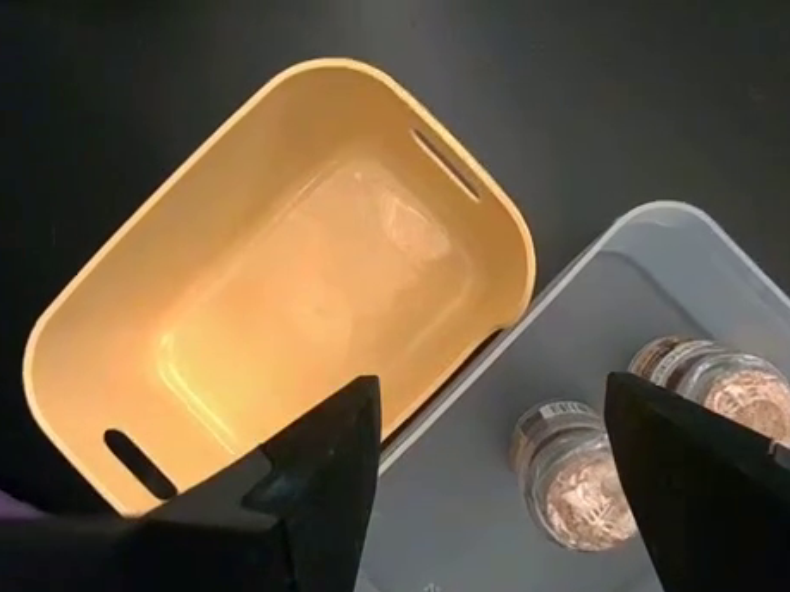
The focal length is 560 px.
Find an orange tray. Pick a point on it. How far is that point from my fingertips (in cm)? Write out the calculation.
Where the fingertips would meet: pixel (490, 406), depth ≈ 10.9 cm
Orange tray: pixel (281, 295), depth ≈ 23.3 cm
Forward = object depth − fingertip depth = 23.3 − 10.9 = 12.4 cm
Right of the fingertips ≈ -7.5 cm
Down from the fingertips ≈ -2.5 cm
Total distance = √(forward² + right² + down²) = √(12.4² + (-7.5)² + (-2.5)²) = 14.7 cm
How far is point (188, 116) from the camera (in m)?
0.235
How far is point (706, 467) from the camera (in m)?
0.074
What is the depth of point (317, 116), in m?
0.196
